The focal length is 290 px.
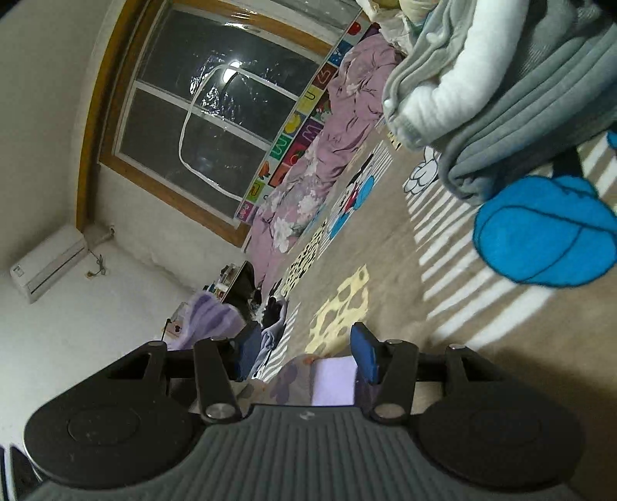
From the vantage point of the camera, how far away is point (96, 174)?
2.01 metres

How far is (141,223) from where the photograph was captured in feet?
7.27

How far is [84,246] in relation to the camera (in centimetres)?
203.8

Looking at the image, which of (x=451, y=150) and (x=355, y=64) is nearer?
(x=451, y=150)

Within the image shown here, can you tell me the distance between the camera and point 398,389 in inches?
2.55

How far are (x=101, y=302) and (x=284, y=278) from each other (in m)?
1.79

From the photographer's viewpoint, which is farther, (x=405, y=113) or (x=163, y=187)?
(x=163, y=187)

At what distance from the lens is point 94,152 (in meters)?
1.85

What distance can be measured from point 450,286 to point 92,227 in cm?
307.5

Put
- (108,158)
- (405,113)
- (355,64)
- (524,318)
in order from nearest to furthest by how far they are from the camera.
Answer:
(524,318) < (405,113) < (355,64) < (108,158)

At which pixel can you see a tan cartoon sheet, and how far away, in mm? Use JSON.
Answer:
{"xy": [385, 247], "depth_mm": 337}

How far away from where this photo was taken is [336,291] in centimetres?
41.3

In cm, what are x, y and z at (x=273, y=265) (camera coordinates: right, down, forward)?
(-18.4, 3.2, 162.8)

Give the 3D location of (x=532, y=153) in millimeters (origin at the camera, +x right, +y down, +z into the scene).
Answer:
(145, -68, 131)

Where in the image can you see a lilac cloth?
(333,380)

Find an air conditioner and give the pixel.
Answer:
(46, 262)

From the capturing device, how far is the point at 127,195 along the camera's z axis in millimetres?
2083

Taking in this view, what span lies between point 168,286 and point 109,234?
0.82 meters

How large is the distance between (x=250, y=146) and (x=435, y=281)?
5.804ft

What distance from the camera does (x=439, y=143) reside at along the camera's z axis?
177 mm
